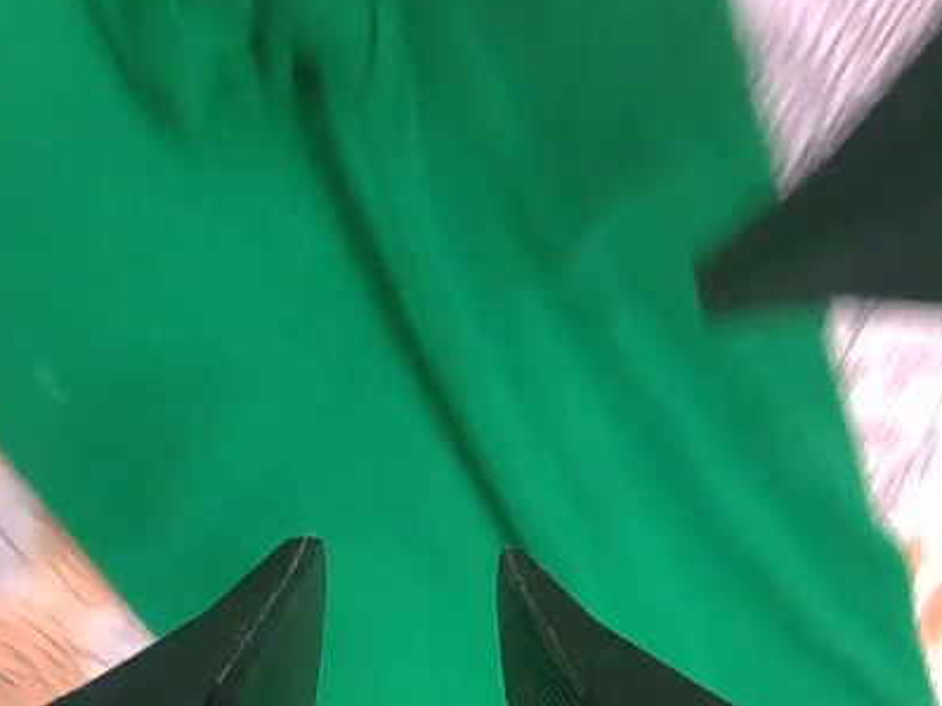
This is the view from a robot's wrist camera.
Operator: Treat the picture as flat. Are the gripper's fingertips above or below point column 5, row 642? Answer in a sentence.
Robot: In the picture, the gripper's fingertips are above point column 5, row 642.
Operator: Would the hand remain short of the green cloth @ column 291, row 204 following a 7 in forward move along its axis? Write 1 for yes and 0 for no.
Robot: 0
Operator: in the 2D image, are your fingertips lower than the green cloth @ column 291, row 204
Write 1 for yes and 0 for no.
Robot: 1.
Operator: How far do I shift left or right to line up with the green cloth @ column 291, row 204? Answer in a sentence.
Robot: To be in line with the green cloth @ column 291, row 204, the fingertips should slide 24 mm left.
